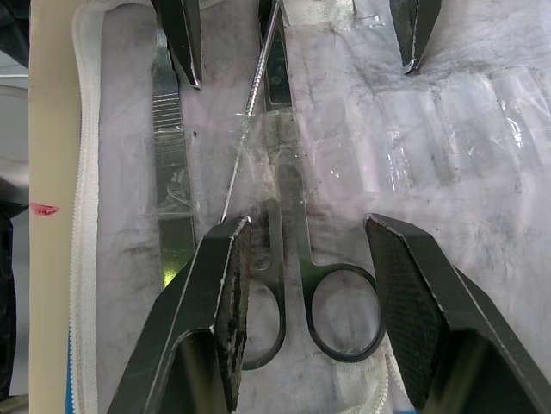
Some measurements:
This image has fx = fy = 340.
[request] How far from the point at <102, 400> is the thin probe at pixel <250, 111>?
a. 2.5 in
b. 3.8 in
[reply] b
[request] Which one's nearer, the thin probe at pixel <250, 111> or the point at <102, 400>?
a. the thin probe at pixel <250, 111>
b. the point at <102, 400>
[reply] b
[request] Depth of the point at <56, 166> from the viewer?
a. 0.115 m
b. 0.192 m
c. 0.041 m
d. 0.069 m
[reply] a
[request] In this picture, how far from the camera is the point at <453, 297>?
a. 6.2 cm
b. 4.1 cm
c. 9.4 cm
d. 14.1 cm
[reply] a
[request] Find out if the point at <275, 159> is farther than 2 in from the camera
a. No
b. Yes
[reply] b
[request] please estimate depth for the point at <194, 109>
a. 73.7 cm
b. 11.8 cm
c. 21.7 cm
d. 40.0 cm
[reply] b
